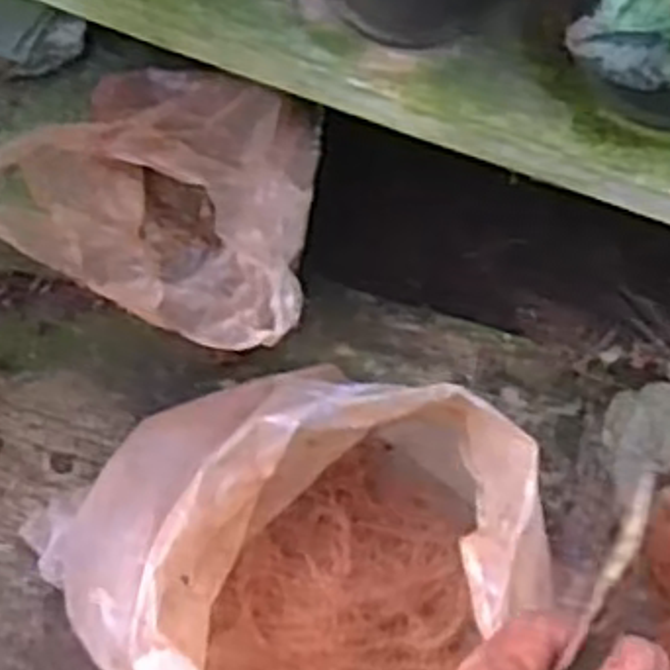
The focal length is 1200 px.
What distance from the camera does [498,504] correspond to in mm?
545

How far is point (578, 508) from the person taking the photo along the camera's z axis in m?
0.83

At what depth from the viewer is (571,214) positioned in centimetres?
98.8

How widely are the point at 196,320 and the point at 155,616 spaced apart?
0.816 feet

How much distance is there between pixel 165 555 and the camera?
20.61 inches

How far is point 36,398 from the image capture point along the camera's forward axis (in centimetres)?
80.9

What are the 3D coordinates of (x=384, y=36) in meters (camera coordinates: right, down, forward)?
(0.032, -0.192, 0.769)

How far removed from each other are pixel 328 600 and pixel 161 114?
332 millimetres

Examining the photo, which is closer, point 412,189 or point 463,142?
point 463,142

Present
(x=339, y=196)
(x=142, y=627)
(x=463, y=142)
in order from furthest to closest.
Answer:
(x=339, y=196) > (x=463, y=142) > (x=142, y=627)

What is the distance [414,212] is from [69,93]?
30.7 cm

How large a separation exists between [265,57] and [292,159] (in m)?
0.08

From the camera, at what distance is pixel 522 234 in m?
0.99

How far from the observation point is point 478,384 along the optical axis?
85.1cm

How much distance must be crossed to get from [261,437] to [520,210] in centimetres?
51.1

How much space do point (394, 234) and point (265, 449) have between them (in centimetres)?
48.2

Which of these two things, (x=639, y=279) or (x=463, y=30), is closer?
(x=463, y=30)

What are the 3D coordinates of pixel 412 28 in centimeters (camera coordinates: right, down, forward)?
(5.0, -19.8, 77.2)

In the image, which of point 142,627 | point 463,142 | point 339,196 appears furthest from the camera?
point 339,196

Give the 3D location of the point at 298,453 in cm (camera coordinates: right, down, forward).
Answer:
(-1.8, 5.6, 57.4)

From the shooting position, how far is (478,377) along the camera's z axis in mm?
856

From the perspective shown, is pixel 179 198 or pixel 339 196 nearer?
pixel 179 198

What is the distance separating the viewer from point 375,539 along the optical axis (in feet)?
2.03
